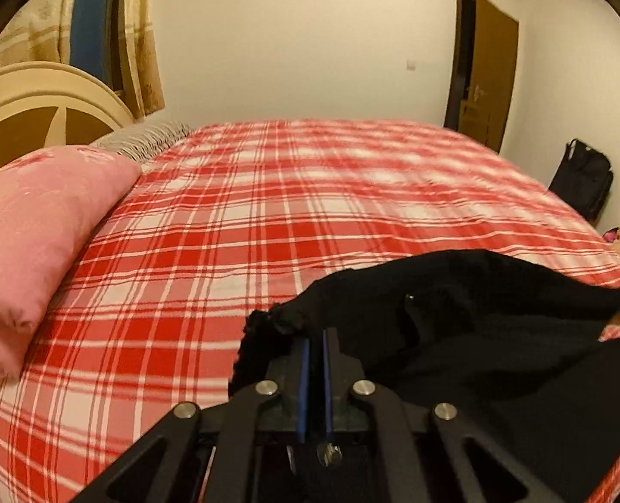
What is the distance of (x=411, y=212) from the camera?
0.465 m

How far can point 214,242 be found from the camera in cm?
36.7

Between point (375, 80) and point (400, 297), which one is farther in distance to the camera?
point (375, 80)

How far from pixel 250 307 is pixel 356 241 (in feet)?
0.597

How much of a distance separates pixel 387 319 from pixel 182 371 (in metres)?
0.188

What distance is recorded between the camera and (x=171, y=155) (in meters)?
0.716

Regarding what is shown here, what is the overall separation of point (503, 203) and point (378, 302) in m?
0.588

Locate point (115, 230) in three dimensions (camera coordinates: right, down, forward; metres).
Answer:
(-0.352, -0.044, 0.383)

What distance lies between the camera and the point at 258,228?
0.396 m

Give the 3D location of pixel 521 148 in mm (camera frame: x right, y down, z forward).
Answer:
(2286, -1183, 2026)

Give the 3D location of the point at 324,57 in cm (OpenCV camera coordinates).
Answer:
(10.4, -152.3, 164.9)

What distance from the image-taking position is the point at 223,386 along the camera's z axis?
0.200 metres

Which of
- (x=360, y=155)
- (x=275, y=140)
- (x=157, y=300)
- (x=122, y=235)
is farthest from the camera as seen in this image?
(x=275, y=140)

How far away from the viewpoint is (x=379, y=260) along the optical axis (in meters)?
0.343

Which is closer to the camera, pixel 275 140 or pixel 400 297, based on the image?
pixel 400 297

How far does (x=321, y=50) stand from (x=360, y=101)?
55.4 cm

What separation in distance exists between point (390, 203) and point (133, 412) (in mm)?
504

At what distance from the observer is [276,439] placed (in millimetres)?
58

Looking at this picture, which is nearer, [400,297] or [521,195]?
[400,297]

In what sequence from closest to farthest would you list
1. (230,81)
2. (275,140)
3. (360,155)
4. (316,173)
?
(316,173), (360,155), (275,140), (230,81)

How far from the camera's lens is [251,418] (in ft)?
0.191

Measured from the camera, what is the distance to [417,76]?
5.989ft

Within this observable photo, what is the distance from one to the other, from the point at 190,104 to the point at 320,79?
1017 millimetres
